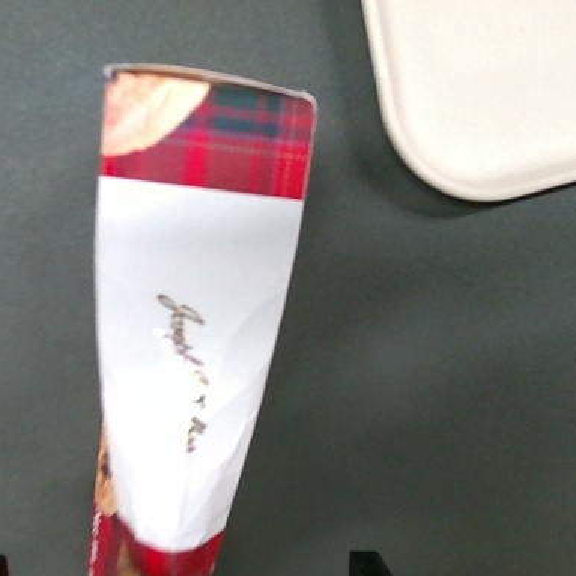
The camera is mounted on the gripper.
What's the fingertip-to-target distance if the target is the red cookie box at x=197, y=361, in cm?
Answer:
Around 7.4 cm to the red cookie box at x=197, y=361.
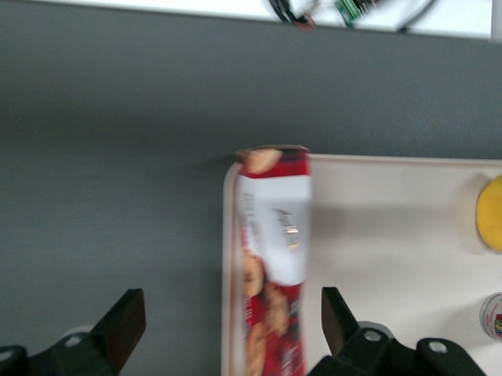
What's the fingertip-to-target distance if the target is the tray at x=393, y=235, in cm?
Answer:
Around 22.0 cm to the tray at x=393, y=235.
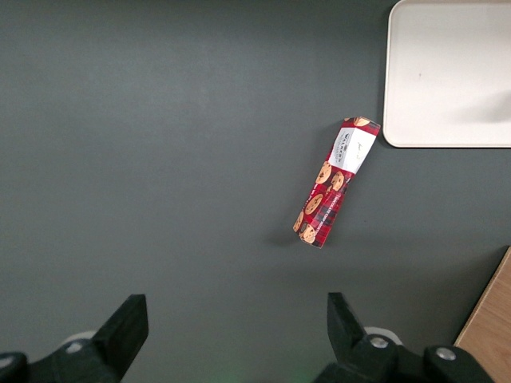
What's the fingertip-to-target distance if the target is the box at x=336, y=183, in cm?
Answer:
Around 41.3 cm to the box at x=336, y=183.
